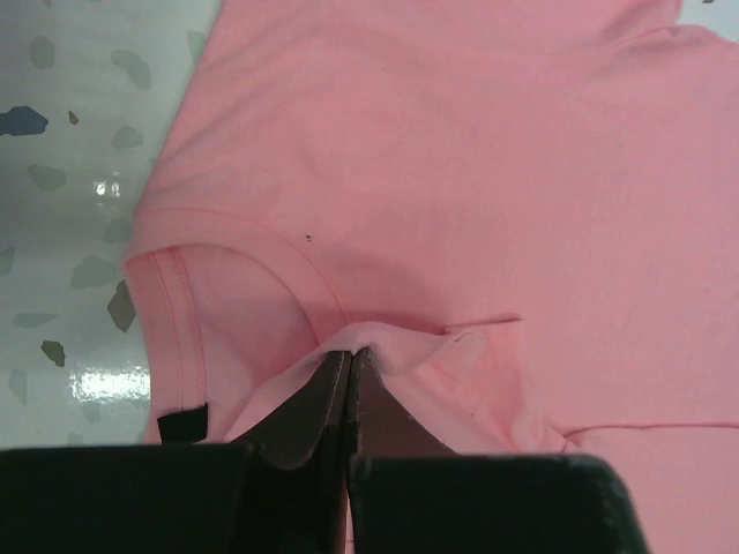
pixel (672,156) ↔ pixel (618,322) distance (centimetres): 10.0
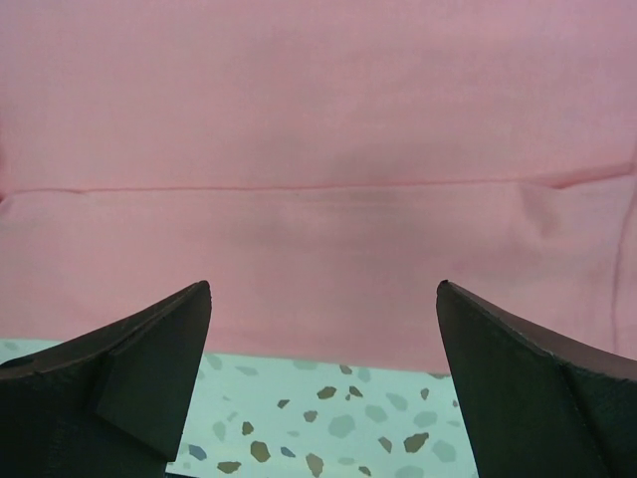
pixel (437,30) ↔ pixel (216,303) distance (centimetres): 19.8
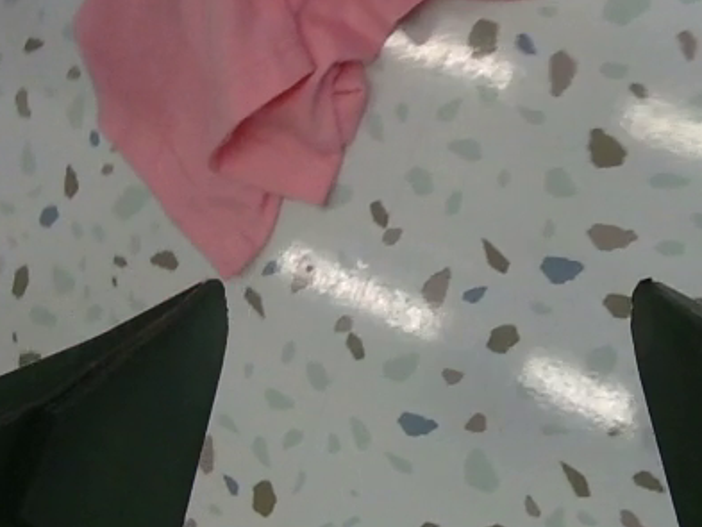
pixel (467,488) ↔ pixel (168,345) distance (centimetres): 24.5
